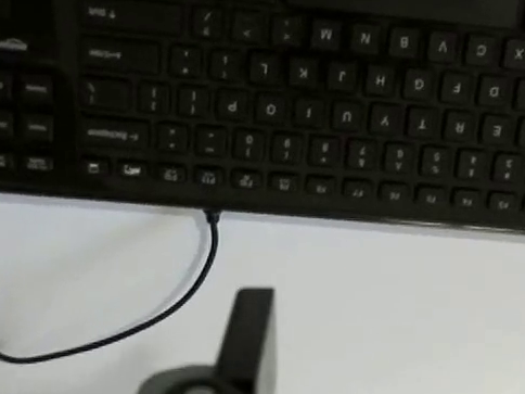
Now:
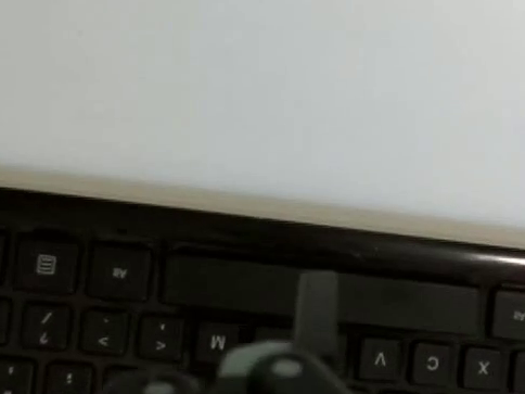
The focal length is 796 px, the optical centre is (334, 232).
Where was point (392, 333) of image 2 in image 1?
[451, 27]
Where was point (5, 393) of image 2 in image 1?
[184, 69]
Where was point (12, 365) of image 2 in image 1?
[186, 50]
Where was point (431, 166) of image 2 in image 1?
out of view
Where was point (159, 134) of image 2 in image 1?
out of view
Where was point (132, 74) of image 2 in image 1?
out of view
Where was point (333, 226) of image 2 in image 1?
out of view
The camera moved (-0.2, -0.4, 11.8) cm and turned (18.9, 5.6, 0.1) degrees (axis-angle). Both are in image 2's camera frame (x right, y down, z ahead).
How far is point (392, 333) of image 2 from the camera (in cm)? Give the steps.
Same point in image 1: (451, 27)
Lens distortion: small
Corrected for the turn = (451, 27) rotated by (-18.9, -5.6, -0.1) degrees = (369, 295)
Shift in y = 295 − 333 = -38 px
Pixels from centre = 295 − 232 = 63 px
Depth = (focal length × move down − pixels from centre × move ahead) / shift = (796 × (-0.4) − 63 × 11.8) / (-38) = (-318.4 − 743.4) / (-38) = -1061.8 / (-38) = 27.9 cm
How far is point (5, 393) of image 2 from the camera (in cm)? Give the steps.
Same point in image 1: (184, 69)
Lens distortion: small
Corrected for the turn = (184, 69) rotated by (-18.9, -5.6, -0.1) degrees = (103, 334)
Shift in x = 103 − 5 = 98 px
Pixels from centre = 103 − 334 = -231 px
Depth = (focal length × move right − pixels from centre × move ahead) / shift = (796 × (-0.2) − (-231) × 11.8) / 98 = (-159.2 − (-2725.8)) / 98 = 2566.6 / 98 = 26.2 cm
